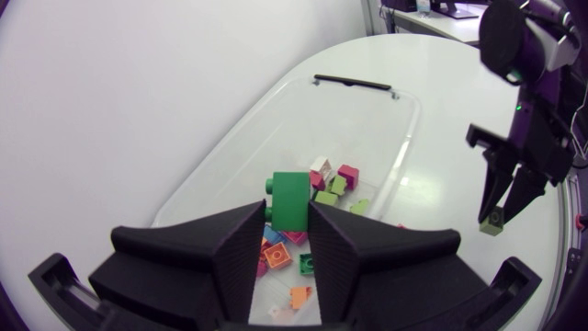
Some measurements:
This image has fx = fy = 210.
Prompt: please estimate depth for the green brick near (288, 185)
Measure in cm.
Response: 10.0

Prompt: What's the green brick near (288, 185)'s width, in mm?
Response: 17

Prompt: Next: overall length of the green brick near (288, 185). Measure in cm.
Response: 2.8

